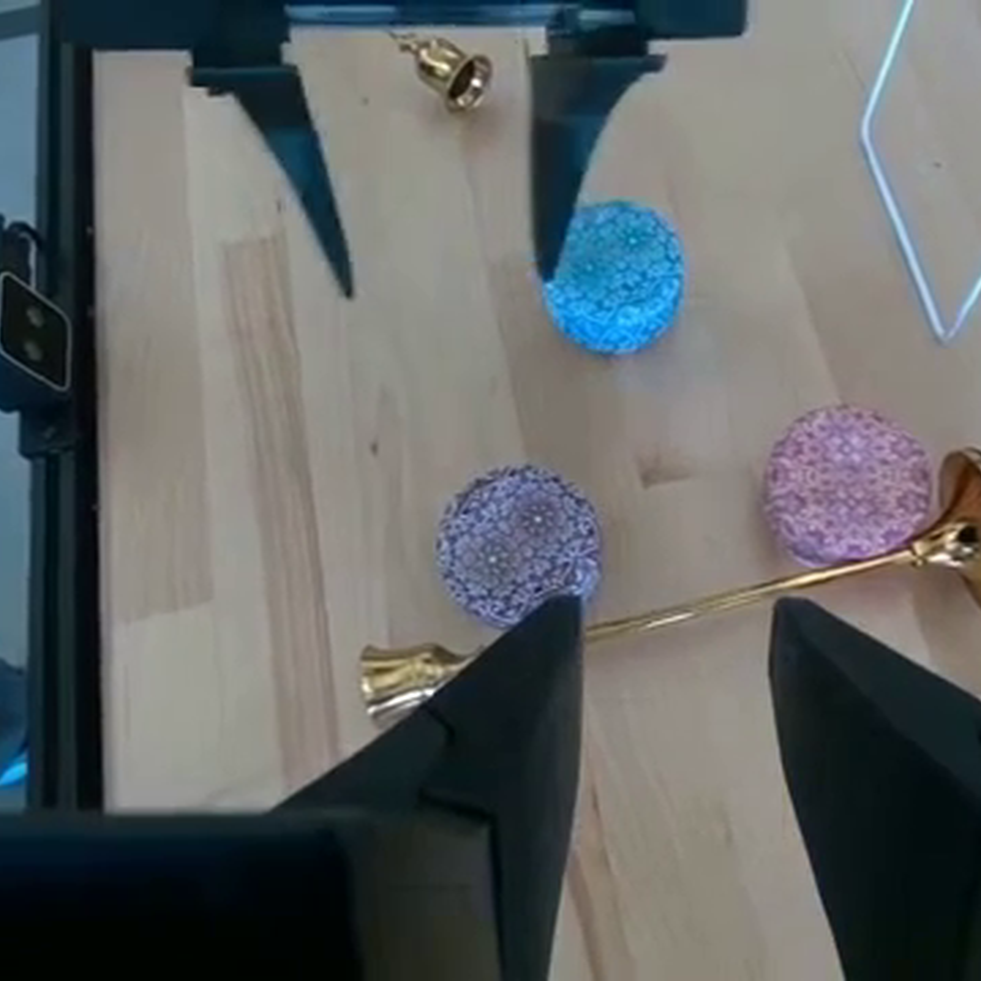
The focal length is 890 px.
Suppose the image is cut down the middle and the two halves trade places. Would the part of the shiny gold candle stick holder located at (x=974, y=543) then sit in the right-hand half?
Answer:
No
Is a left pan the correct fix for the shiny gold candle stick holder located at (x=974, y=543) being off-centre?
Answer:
No
